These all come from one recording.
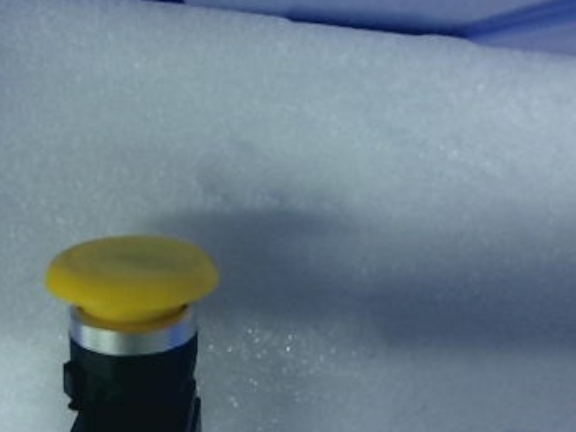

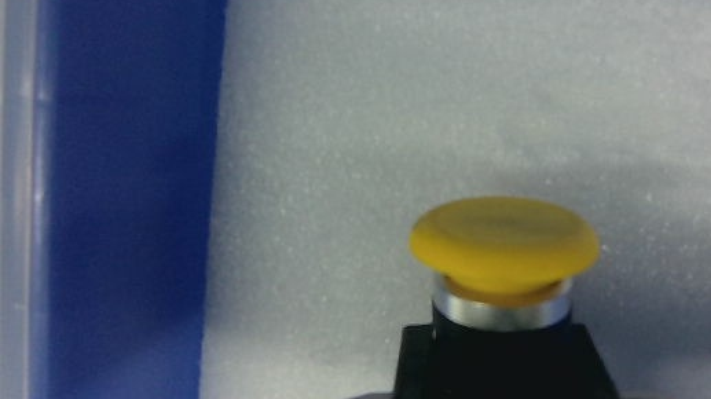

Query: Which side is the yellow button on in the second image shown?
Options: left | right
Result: right
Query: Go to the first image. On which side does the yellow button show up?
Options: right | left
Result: left
